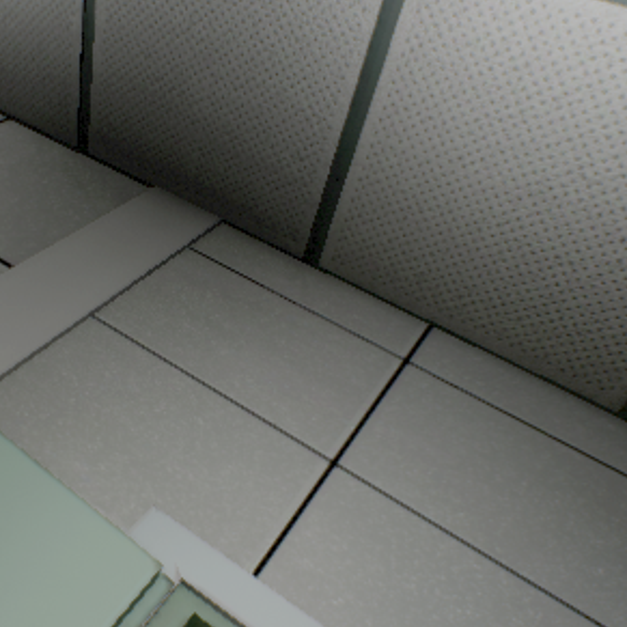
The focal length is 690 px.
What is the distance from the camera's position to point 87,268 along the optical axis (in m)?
2.01

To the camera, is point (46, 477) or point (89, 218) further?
point (89, 218)

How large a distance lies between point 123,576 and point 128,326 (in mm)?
828

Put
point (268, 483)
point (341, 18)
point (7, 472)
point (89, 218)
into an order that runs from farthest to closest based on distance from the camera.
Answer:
point (89, 218)
point (341, 18)
point (268, 483)
point (7, 472)

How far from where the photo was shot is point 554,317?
2.08 m

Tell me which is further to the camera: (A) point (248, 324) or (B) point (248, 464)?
(A) point (248, 324)

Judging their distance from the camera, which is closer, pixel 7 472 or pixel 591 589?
pixel 7 472

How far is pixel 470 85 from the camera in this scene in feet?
6.13

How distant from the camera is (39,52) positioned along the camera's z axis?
2.41m

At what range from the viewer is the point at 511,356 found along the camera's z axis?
2190 mm

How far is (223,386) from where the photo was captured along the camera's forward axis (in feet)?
5.97

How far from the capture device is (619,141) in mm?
1799

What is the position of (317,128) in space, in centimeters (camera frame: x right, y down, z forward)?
(-1, -55, 210)

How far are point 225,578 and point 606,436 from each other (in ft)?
3.94

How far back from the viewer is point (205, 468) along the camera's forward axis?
5.25 ft

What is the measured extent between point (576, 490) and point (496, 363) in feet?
1.47

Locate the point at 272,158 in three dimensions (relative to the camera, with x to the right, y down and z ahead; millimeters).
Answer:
(-145, -492, 2208)

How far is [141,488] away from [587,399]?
1329mm

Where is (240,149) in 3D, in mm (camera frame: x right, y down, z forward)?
(-252, -533, 2243)

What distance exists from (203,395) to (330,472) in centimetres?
37

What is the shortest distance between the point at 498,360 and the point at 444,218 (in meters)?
0.47

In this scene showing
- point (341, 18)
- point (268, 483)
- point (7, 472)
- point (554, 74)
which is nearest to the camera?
point (7, 472)

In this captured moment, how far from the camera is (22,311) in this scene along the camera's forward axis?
70.6 inches
